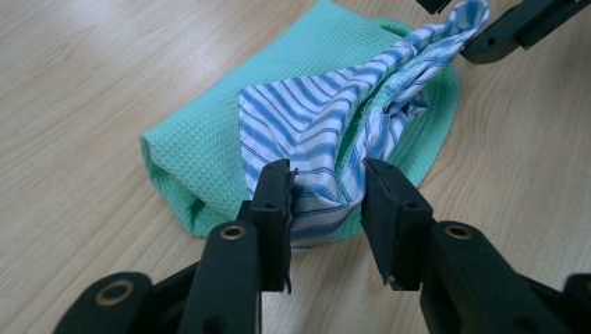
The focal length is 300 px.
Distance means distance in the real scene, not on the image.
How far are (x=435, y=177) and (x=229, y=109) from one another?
0.11 meters

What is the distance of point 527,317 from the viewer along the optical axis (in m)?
0.05

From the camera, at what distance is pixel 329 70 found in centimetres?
17.6

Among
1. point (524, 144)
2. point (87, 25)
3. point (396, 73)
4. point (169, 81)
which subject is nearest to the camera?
point (396, 73)

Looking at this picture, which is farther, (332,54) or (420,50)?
(332,54)

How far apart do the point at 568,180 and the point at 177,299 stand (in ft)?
0.60

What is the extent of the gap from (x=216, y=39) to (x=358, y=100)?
0.15m

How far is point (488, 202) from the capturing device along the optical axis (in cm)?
14.7

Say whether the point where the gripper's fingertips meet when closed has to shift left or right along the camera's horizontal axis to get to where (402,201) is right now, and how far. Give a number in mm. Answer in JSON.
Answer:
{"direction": "right", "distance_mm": 17}

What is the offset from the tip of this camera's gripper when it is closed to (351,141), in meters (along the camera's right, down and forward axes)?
(0.014, -0.018, 0.013)

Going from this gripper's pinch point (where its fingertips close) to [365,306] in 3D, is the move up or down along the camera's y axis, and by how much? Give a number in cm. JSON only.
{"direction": "down", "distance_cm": 5.2}

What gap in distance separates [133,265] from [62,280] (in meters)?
0.04

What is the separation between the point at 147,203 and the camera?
0.528 ft

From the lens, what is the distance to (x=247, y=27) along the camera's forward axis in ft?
0.76

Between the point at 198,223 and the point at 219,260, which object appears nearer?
the point at 219,260

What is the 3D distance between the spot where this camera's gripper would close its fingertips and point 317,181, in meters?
0.02

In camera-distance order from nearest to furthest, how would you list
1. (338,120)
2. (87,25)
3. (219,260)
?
1. (219,260)
2. (338,120)
3. (87,25)

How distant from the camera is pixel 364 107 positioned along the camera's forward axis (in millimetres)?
131

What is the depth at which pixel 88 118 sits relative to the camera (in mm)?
196

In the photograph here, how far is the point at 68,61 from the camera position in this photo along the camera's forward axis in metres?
0.23

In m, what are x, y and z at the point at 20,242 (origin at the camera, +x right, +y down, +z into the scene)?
(-0.143, 0.039, 0.156)

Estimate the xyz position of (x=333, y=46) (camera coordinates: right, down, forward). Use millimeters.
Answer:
(23, -75, 186)

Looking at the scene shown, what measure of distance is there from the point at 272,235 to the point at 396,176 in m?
0.04

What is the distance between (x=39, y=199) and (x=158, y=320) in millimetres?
158

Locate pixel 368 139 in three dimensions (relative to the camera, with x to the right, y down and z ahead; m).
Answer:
(0.028, -0.011, 0.118)

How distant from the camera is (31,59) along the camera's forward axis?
23.2 cm

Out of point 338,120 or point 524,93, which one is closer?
point 338,120
